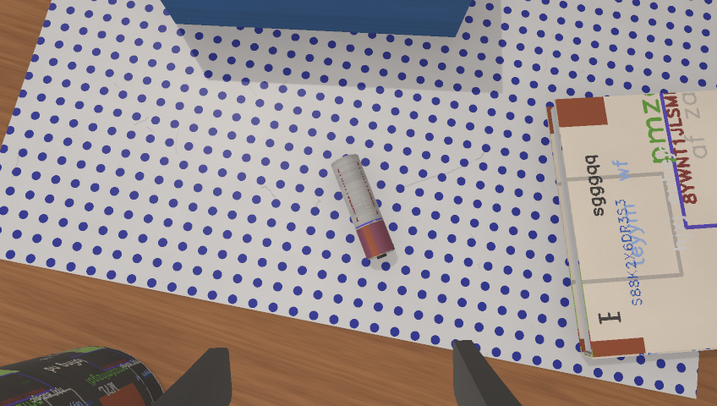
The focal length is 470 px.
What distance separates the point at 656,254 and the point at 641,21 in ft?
0.42

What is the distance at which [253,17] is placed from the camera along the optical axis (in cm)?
23.8

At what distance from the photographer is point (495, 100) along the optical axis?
0.25 m

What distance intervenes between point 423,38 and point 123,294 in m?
0.20

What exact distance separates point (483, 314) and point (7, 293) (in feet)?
0.75

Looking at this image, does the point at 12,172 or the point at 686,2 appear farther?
the point at 686,2

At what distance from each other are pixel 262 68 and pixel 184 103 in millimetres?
44

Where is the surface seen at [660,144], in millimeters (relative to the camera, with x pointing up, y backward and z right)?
(29, -232, 150)

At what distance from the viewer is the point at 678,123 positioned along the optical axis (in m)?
0.23

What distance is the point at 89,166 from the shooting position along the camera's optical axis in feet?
0.77

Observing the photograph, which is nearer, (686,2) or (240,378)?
(240,378)

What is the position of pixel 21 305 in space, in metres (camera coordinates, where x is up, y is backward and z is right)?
(-0.049, -0.222, -0.160)

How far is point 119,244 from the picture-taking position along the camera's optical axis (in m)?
0.23

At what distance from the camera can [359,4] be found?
22.3cm

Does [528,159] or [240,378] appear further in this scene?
[528,159]

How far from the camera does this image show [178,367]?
220mm

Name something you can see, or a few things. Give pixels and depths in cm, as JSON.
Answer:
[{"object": "battery", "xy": [362, 206], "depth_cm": 21.9}]

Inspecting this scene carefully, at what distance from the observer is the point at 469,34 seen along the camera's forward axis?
0.25 meters
